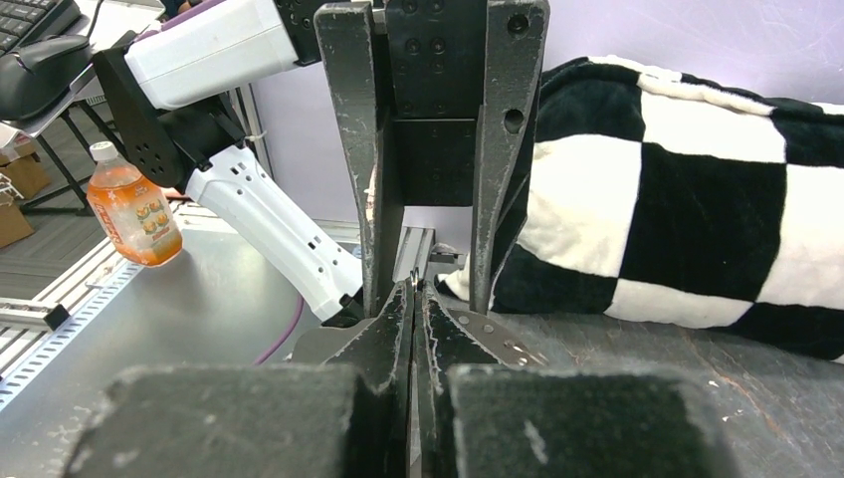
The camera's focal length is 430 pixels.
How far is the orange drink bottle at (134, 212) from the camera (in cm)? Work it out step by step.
Real size ≈ 20.1 cm
Endpoints: (93, 144), (164, 262)
Size in the image = √((164 - 93)² + (262 - 144)²) = 138 px
Distance = focal length × real size / size in the image = 430 × 20.1 / 138 = 62.6 cm
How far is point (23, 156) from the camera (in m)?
2.26
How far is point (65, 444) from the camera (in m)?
0.47
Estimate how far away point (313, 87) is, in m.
0.66
